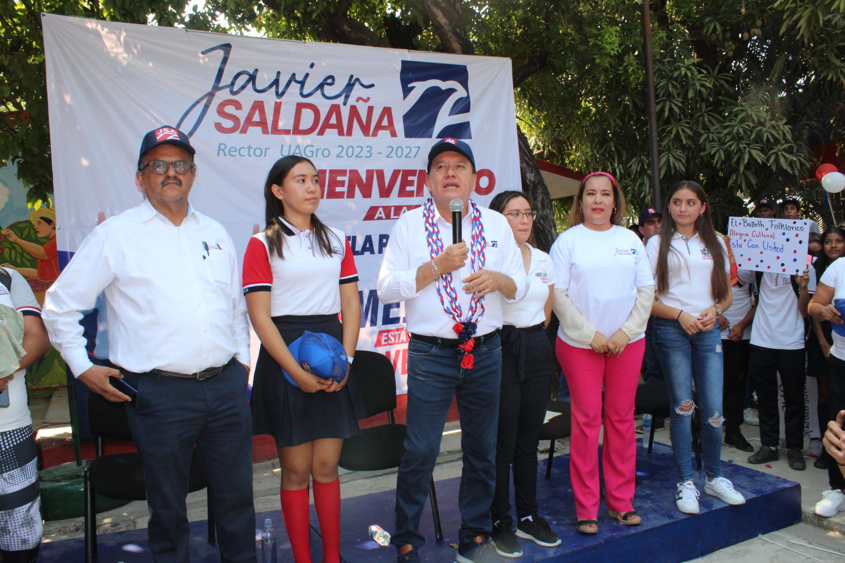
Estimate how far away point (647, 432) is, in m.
4.668
